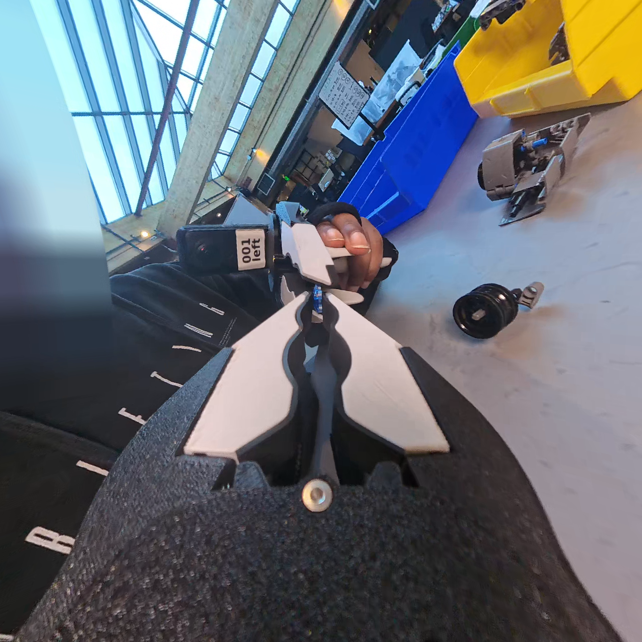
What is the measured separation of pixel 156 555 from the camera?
0.04 metres

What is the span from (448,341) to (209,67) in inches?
227.07

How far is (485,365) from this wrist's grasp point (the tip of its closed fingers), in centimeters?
11.4

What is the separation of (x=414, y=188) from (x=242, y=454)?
441 mm

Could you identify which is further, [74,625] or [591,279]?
[591,279]

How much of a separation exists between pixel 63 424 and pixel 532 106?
492 mm

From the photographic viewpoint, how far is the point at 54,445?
20.6cm

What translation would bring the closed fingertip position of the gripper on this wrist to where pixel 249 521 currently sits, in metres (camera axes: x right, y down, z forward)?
(-0.013, 0.050, -0.105)

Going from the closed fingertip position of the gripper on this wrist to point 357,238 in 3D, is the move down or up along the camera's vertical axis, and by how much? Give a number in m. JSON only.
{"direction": "up", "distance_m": 0.040}

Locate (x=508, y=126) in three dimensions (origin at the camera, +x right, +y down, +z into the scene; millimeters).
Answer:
(240, -249, 344)

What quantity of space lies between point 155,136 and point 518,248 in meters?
6.20

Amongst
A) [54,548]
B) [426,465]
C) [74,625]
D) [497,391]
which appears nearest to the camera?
[74,625]

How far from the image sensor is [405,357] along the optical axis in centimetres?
9.1

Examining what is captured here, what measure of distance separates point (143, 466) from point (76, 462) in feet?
0.73

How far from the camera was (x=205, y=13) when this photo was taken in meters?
4.48

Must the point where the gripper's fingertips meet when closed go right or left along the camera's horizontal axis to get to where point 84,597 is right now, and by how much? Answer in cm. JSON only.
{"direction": "left", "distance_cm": 3.6}

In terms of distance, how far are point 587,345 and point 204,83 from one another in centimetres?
586.6

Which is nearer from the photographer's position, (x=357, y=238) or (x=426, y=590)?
(x=426, y=590)

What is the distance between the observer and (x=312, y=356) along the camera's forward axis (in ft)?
1.49

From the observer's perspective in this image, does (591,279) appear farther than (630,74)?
No

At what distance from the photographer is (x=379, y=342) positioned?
98mm

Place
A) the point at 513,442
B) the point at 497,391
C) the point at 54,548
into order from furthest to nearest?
the point at 54,548
the point at 497,391
the point at 513,442

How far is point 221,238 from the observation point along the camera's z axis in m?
0.25

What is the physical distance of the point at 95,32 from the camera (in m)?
3.90

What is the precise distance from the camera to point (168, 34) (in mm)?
4530

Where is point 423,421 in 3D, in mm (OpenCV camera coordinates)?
(27, 26, 70)

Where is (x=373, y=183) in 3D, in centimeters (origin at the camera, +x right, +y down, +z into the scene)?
(11.8, -30.9, 60.6)
